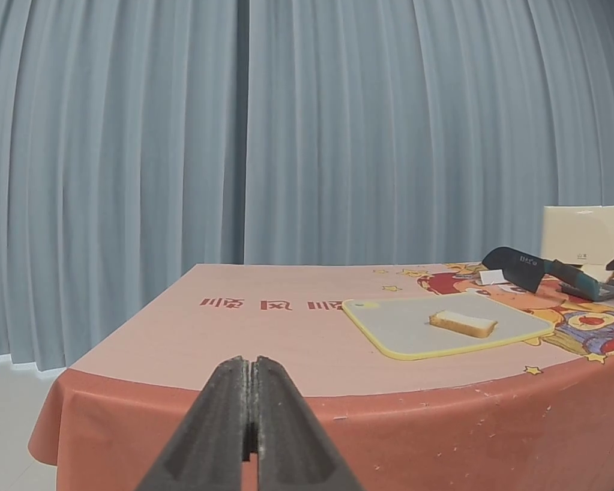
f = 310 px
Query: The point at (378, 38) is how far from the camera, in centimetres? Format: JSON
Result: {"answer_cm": 122.8}
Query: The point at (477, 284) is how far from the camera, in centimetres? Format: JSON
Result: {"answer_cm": 61.6}
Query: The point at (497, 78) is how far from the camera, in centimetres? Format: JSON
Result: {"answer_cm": 130.3}
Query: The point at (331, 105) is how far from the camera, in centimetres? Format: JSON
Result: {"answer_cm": 125.0}
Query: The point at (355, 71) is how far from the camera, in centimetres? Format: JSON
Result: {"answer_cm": 123.2}
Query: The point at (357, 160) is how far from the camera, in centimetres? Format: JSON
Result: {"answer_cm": 128.2}
